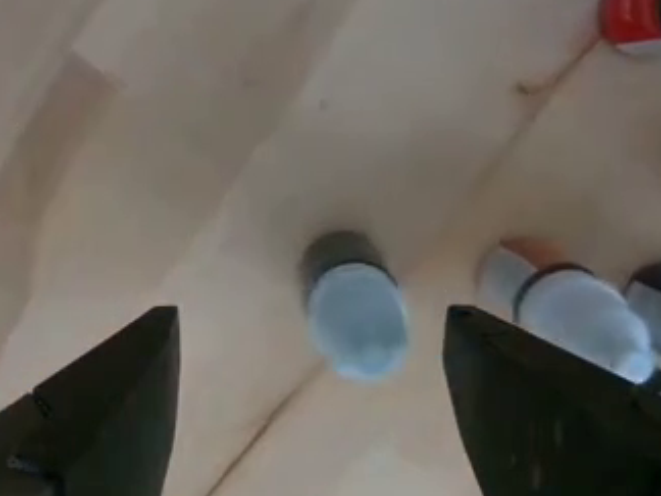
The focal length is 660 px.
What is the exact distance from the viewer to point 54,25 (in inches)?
5.16

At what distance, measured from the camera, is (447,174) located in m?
0.148

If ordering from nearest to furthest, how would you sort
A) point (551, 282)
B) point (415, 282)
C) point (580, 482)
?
1. point (580, 482)
2. point (551, 282)
3. point (415, 282)

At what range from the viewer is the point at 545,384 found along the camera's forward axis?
0.084 metres

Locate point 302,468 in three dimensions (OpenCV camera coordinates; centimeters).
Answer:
(-0.7, 5.3, 16.2)

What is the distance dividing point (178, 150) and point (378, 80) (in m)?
0.045

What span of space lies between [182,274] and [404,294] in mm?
51

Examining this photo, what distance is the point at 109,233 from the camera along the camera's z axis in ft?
0.469

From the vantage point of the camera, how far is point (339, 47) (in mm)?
139

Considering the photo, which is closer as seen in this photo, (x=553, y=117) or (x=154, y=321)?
(x=154, y=321)

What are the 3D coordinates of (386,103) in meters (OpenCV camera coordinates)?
(0.012, -0.031, 0.143)

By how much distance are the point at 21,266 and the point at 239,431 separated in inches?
2.51

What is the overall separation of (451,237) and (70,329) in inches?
3.51

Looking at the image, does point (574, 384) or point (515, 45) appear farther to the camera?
point (515, 45)

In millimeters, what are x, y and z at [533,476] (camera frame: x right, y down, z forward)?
(25, 29, 88)

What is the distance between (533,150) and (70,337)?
0.367 ft

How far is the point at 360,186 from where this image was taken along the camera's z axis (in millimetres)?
147

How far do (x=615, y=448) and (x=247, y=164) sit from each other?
9.4cm

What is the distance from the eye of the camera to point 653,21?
126mm

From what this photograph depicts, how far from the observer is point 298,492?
0.164 metres

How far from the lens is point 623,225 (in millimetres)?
155

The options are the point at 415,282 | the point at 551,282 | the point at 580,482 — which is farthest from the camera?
the point at 415,282

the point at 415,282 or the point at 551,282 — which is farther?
the point at 415,282
